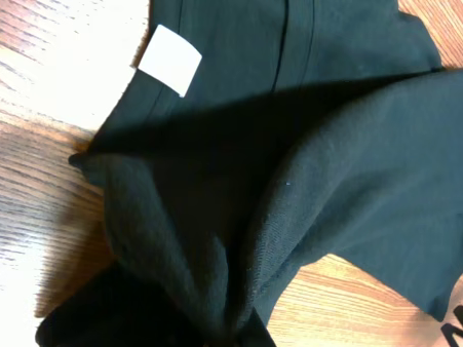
Input: How wide does the white label measure?
Output: 31 mm
Input: At what distance from the camera does the white label appear?
Output: 189 mm
